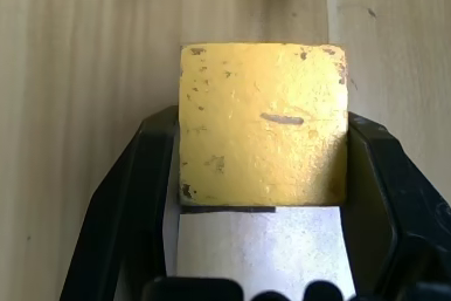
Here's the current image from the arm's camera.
**Is the width of the yellow block above 60 mm?**
No

**How far away from the viewer does the yellow block sit?**
The depth is 110 mm.

